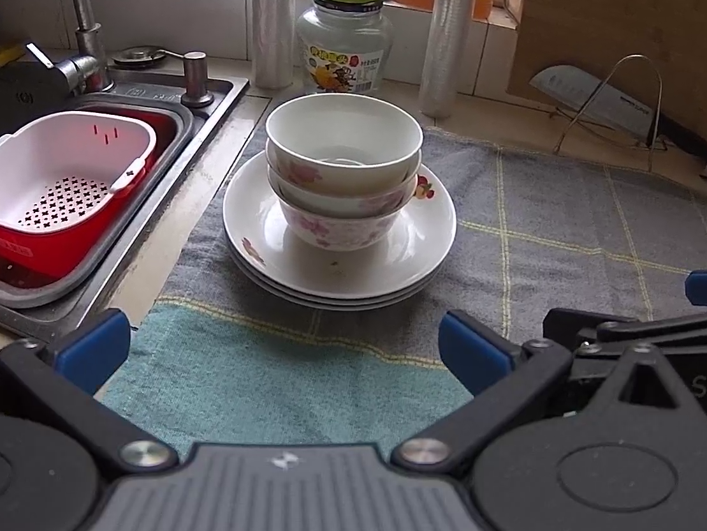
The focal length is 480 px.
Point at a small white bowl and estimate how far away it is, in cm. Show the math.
Pixel: (330, 234)
Edges: (286, 220), (387, 232)
Size in pixels = √((387 − 286)² + (232 − 220)²) = 102 px
True size ≈ 7.3 cm
Depth = focal length × true size ÷ size in pixels = 480 × 7.3 ÷ 102 = 34.4 cm
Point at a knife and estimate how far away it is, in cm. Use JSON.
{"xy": [568, 84], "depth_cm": 47.5}
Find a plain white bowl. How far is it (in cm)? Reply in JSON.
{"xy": [334, 145], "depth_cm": 37.2}
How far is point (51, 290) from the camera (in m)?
0.363
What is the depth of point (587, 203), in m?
0.442
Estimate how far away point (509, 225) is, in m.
0.417
